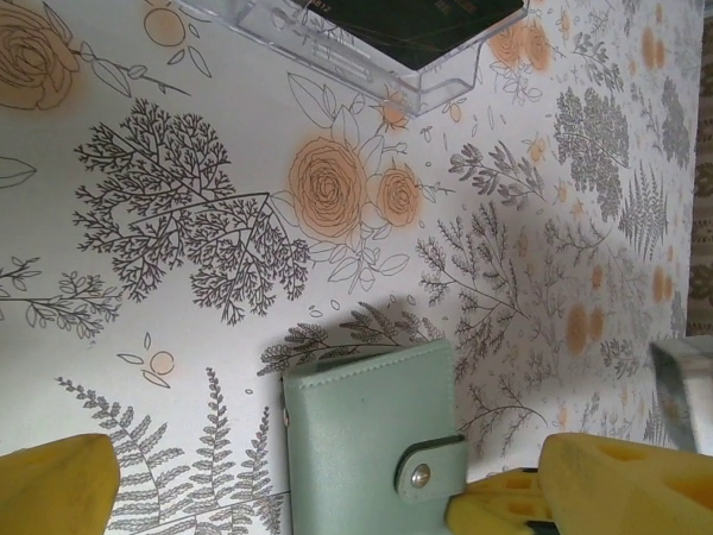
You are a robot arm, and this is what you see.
Operator: Report the distance the card holder at [376, 447] lies ahead of the fingertips along the gripper's heading.
Robot: 2.4 in.
Operator: How far left or right should I steer the arm to line up with the card holder at [376, 447]?
Robot: Right: 0.5 in.
